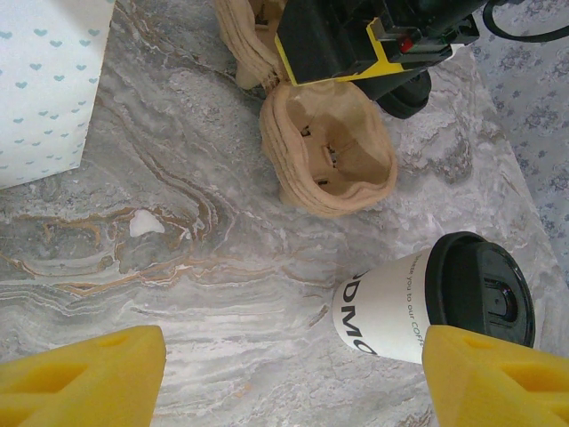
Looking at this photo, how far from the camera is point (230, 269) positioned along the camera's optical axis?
0.250 metres

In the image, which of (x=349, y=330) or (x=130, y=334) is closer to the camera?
(x=130, y=334)

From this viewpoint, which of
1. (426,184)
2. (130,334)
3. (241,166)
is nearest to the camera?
(130,334)

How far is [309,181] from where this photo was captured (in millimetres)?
231

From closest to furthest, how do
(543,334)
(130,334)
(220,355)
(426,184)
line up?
(130,334), (220,355), (426,184), (543,334)

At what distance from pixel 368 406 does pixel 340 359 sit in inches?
1.75

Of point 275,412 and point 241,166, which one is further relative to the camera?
point 241,166

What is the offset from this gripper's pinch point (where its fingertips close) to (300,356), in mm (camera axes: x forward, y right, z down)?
(166, 7, 71)

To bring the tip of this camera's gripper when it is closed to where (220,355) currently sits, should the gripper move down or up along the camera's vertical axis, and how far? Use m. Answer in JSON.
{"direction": "down", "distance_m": 0.058}

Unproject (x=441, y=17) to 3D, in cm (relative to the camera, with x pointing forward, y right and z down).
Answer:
(17.7, 7.8, -10.1)

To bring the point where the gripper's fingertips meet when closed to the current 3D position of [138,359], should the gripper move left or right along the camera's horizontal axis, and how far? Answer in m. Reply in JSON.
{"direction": "left", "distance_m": 0.036}

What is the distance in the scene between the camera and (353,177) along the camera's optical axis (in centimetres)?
29.2

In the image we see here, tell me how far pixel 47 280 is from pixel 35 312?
17 mm

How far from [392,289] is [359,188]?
7.5cm

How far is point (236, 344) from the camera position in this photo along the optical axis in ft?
0.777

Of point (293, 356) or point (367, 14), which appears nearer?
point (367, 14)

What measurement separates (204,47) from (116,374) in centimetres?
28.6

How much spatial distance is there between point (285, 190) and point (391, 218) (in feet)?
0.508

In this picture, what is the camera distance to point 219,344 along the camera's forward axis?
230 mm

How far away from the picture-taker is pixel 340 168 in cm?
30.1

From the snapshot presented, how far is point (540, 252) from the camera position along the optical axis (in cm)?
51.3

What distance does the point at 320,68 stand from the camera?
200mm

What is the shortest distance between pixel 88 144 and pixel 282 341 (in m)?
0.188

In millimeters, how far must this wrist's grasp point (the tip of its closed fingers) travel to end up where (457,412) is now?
41

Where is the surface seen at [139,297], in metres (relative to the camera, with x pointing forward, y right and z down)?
(0.213, -0.092, 0.051)

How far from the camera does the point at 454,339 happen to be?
7.9 centimetres

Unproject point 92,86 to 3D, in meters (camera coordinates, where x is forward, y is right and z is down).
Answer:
(0.145, -0.082, -0.053)
